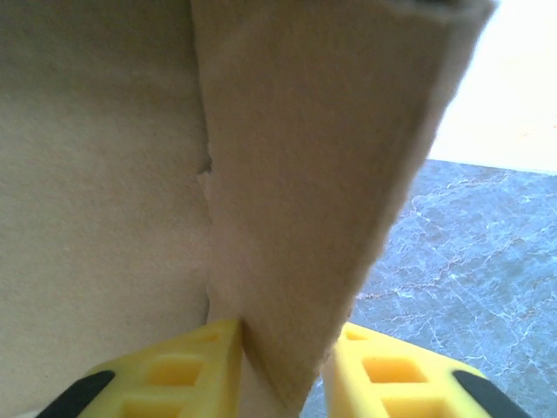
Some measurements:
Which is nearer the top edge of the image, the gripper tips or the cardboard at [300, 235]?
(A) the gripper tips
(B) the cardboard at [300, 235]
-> (B)
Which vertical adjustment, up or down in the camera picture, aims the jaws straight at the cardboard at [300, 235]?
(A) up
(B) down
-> (A)
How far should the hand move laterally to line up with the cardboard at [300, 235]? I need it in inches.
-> 0.1 in to the right
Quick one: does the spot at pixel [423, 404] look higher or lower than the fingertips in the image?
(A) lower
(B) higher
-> (A)
